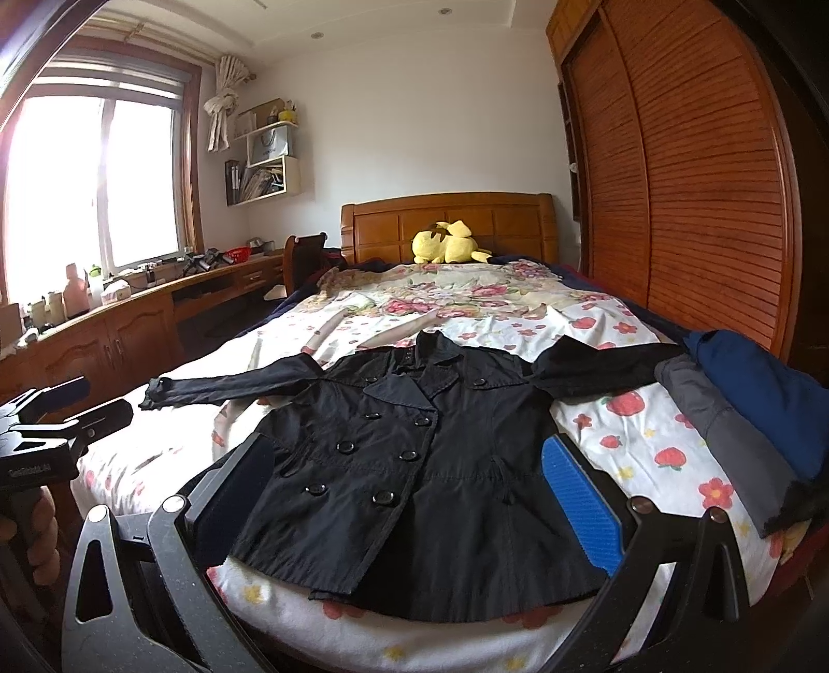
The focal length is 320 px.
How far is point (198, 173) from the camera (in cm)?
147.0
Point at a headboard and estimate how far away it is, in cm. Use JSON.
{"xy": [508, 223], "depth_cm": 177.7}
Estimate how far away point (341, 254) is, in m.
1.956
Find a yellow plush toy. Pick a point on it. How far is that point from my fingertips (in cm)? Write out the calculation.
Where the fingertips would meet: pixel (409, 432), depth ≈ 12.9 cm
Yellow plush toy: pixel (447, 242), depth ≈ 169.6 cm
Forward = object depth - fingertip depth = 169.6 - 12.9 = 156.7 cm
Right of the fingertips ≈ 22.6 cm
Down from the fingertips ≈ -61.5 cm
Straight-line distance = √(forward² + right² + down²) = √(156.7² + 22.6² + (-61.5)²) = 169.8 cm
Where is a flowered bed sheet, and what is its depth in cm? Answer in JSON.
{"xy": [516, 307], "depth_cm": 103.8}
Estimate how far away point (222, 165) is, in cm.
166.0
